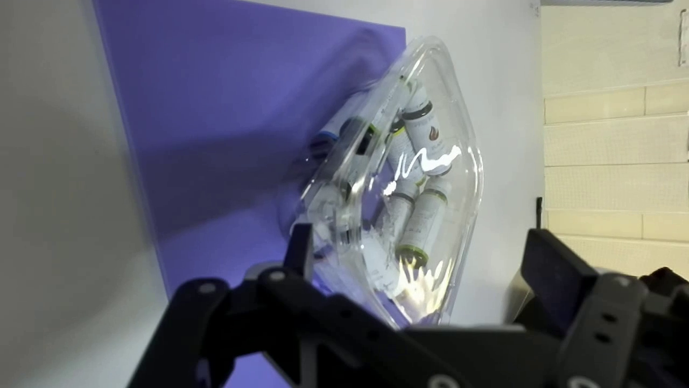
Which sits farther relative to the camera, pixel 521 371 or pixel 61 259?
pixel 61 259

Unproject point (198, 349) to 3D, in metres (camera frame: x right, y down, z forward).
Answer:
(-0.032, 0.033, 0.086)

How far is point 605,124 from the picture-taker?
149.19 inches

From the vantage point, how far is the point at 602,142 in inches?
151.07

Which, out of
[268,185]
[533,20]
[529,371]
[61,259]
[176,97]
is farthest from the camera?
[533,20]

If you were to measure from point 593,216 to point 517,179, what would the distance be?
12.904 feet

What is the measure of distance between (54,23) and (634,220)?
4675 mm

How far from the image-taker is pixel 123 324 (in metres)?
0.167

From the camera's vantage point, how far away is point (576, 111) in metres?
3.906

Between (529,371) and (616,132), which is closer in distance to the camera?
(529,371)

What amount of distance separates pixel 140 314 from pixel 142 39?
0.393ft

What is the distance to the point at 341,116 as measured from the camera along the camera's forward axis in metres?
0.249

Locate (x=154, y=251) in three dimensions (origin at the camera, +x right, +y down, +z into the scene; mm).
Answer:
(-86, 25, 177)

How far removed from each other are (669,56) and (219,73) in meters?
4.505

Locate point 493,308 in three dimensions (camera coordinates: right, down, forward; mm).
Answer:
(228, 175, 615)

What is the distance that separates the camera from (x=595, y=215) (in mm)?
3983

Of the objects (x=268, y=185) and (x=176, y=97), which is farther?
(x=268, y=185)

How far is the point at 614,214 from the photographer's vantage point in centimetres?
389.1

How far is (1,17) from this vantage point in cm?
13.3

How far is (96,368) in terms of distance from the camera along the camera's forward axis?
0.159 meters

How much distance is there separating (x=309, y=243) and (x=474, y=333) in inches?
2.52

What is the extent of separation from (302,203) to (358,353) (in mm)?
172

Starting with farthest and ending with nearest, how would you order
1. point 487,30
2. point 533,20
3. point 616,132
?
point 616,132 → point 533,20 → point 487,30
